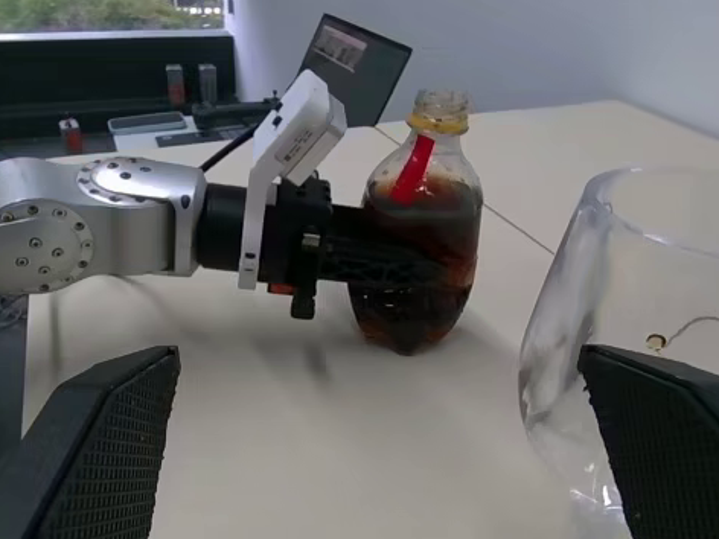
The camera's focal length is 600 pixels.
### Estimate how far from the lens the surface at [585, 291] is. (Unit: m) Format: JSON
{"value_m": 0.149}

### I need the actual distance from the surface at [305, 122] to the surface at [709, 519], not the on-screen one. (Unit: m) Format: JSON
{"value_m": 0.235}

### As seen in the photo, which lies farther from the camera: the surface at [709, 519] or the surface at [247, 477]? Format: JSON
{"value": "surface at [247, 477]"}

